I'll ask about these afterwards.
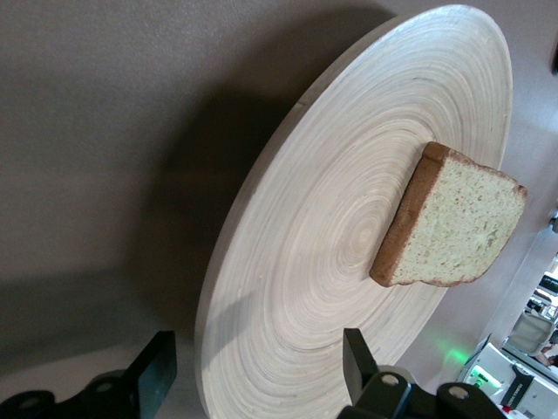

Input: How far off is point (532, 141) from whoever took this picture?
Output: Point (532, 141) has a depth from the camera of 19.6 in.
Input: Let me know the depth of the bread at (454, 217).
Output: The bread at (454, 217) appears at a camera distance of 10.6 in.
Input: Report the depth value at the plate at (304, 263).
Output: The plate at (304, 263) appears at a camera distance of 8.3 in.
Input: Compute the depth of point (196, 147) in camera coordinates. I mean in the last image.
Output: The distance from the camera to point (196, 147) is 5.7 in.
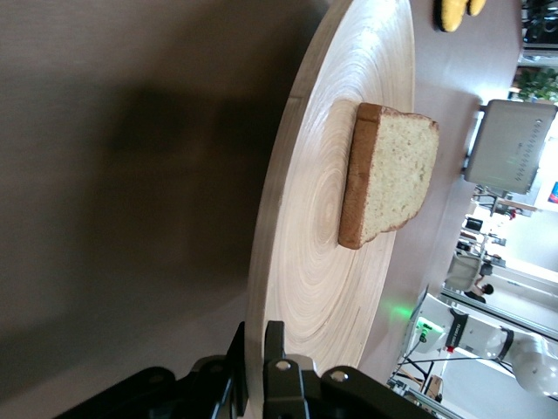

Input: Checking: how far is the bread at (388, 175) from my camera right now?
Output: The range from the camera to the bread at (388, 175) is 10.6 in.
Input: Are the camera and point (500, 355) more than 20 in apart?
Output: Yes
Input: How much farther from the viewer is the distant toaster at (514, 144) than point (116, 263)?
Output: The distant toaster at (514, 144) sits deeper in the scene than point (116, 263), by 30.6 in.
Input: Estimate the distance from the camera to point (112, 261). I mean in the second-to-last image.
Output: The picture puts point (112, 261) at a depth of 5.6 in.
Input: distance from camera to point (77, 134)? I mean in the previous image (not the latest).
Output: The depth of point (77, 134) is 4.5 in.
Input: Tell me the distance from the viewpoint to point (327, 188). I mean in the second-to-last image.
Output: In camera coordinates, point (327, 188) has a depth of 7.6 in.
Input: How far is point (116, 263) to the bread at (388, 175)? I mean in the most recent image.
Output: The vector from point (116, 263) to the bread at (388, 175) has a length of 8.1 in.
